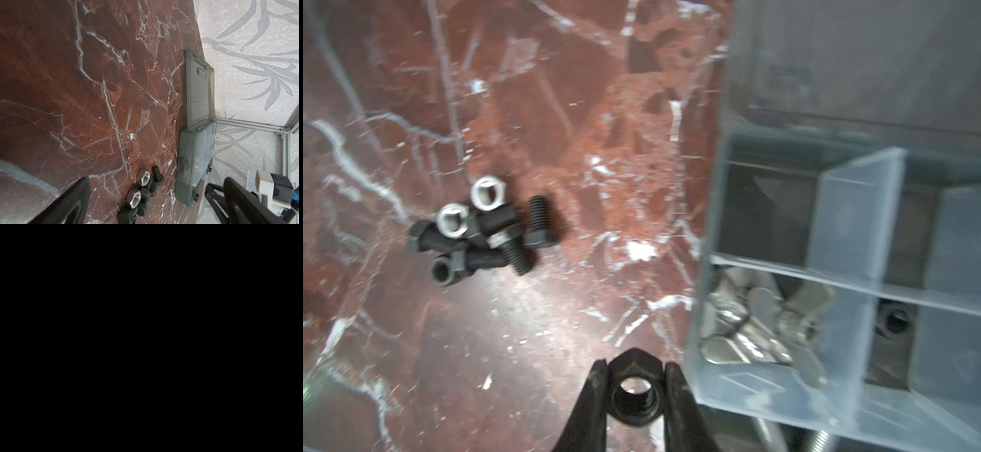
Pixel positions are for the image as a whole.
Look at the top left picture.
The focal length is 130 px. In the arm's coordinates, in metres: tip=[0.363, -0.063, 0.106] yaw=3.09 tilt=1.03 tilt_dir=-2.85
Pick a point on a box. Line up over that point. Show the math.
Box: pixel (182, 176)
Going straight down, the gripper lands at: (82, 150)
Error right in the picture: about 0.246 m
Error up in the picture: about -0.166 m
Picture right, in the arm's axes = (cos(yaw), sin(yaw)) = (cos(3.09), sin(3.09)) = (-0.999, 0.052)
Picture up, in the arm's axes = (-sin(yaw), cos(yaw)) = (-0.052, -0.999)
Move = error right * picture right + error up * picture up = 0.246 * (-0.999, 0.052) + (-0.166) * (-0.052, -0.999) = (-0.237, 0.179) m
Goal = tip + move = (0.363, -0.063) + (-0.237, 0.179) = (0.126, 0.116) m
Distance to move = sqrt((-0.237)^2 + 0.179^2) = 0.297 m
Lined up to begin with (within 0.02 m)? 0.297 >= 0.02, so no
